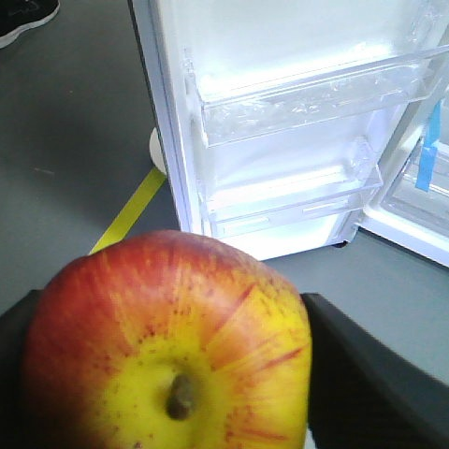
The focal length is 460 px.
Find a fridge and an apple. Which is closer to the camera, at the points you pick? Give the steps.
Fridge: at (316, 121), depth ≈ 52.8 cm
Apple: at (169, 341), depth ≈ 9.1 cm
Depths: 9.1 < 52.8
Answer: apple
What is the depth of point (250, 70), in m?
0.540
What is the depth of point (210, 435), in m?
0.088
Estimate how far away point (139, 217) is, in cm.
125.7
